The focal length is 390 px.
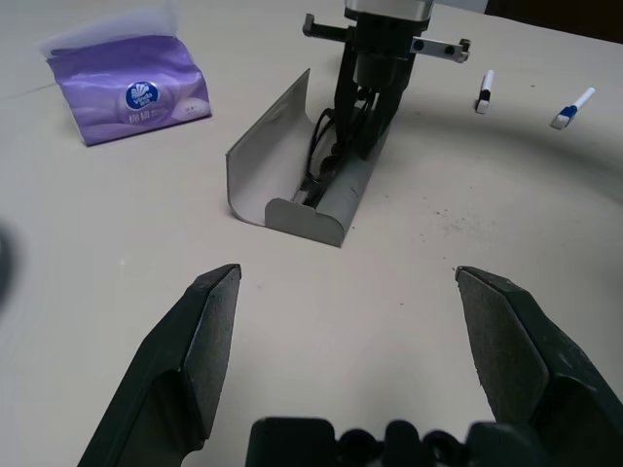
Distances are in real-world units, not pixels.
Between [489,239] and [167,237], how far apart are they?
0.22 meters

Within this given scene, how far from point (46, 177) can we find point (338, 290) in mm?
250

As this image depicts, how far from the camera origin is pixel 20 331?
0.20 m

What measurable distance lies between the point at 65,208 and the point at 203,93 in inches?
6.23

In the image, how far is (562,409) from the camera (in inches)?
2.83

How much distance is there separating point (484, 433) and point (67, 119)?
0.43 metres

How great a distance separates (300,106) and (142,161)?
14.3 cm

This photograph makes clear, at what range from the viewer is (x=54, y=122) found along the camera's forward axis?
14.28 inches

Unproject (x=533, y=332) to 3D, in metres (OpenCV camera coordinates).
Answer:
(0.047, 0.021, 0.080)

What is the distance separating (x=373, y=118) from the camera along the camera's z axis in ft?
0.89

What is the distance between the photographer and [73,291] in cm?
22.4

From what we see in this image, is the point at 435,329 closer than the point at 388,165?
Yes

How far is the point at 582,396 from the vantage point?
68mm

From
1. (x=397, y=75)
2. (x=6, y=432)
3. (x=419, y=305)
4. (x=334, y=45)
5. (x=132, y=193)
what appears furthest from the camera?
(x=334, y=45)

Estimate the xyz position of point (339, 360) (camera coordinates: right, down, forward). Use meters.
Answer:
(0.014, 0.065, 0.197)

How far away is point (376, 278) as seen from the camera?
0.24m

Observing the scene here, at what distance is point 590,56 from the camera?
0.52 meters

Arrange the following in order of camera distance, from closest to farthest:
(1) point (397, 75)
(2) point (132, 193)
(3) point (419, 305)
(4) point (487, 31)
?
(3) point (419, 305) → (1) point (397, 75) → (2) point (132, 193) → (4) point (487, 31)

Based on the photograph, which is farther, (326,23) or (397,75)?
(326,23)

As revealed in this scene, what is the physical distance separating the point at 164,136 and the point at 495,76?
1.293 ft

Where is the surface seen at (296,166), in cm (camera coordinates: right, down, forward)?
(-1.2, -5.5, 31.4)

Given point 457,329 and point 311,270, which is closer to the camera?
point 457,329

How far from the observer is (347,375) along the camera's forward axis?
191 mm
